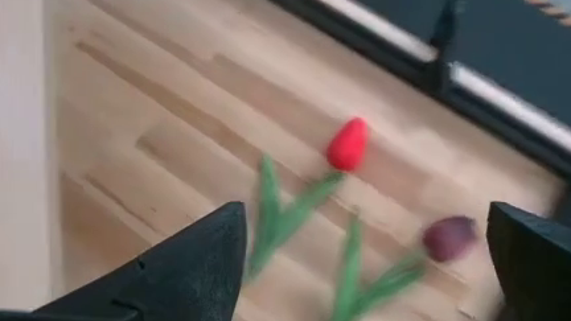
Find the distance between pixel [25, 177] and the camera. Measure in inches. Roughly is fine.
9 inches
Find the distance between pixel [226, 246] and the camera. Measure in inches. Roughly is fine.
4 inches
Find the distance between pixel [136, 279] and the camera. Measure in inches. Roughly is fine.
3 inches
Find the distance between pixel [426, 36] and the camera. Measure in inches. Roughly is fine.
15 inches
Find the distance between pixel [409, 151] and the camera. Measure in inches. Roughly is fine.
15 inches
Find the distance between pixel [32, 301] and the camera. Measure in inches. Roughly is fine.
9 inches
